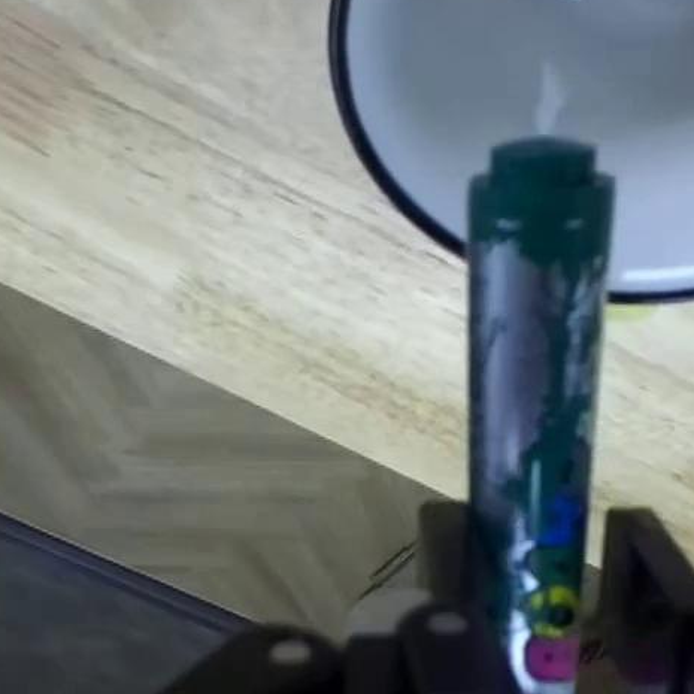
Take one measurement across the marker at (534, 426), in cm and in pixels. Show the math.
True size ≈ 1.7 cm
Edges: (469, 422), (594, 431)
Apparent size = √((594 - 469)² + (431 - 422)²) = 125 px
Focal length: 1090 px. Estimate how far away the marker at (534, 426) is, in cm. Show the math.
Depth = focal length · true size / apparent size = 1090 · 1.7 / 125 = 14.8 cm
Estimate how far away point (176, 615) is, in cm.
209.9
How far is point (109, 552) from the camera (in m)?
2.04
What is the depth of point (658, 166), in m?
0.21
